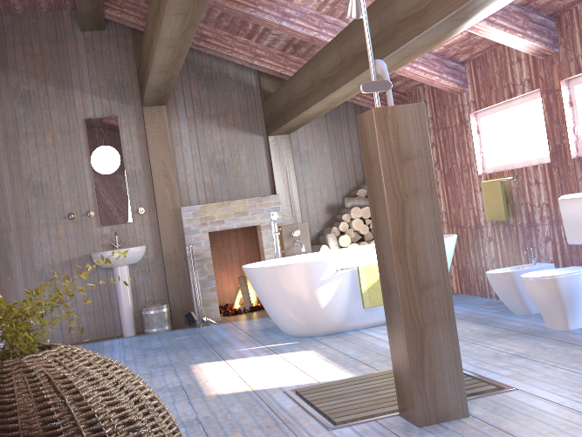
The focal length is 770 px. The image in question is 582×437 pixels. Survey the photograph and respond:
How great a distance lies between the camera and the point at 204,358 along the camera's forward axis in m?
6.28

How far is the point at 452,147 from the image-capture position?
7646 mm

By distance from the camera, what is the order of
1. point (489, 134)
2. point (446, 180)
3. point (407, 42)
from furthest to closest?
point (446, 180) > point (489, 134) > point (407, 42)

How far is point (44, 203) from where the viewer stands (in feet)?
27.6

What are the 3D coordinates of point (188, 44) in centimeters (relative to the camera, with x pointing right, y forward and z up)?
(-79, 597, 134)

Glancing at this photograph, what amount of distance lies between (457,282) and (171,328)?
10.1 ft

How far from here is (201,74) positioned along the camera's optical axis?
8845 millimetres

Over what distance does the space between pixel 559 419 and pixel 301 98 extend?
4.51 m

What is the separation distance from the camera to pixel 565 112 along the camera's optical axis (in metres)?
5.66

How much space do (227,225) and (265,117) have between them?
1329 millimetres

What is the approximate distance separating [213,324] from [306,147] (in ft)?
7.72

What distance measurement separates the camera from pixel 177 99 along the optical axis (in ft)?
28.8

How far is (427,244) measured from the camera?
357 cm

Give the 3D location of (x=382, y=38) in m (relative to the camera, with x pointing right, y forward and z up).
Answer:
(0.60, 5.07, 1.19)

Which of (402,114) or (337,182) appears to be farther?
(337,182)

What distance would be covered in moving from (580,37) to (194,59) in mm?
4724

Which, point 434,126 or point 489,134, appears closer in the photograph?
point 489,134

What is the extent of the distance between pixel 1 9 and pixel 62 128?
1386 millimetres

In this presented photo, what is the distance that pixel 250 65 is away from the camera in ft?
27.6

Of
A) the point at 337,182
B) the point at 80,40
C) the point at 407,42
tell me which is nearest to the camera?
the point at 407,42

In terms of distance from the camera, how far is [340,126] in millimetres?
9204

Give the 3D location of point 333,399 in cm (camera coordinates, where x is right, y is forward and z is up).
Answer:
(23, 425, -99)

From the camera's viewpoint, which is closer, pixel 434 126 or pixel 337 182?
pixel 434 126
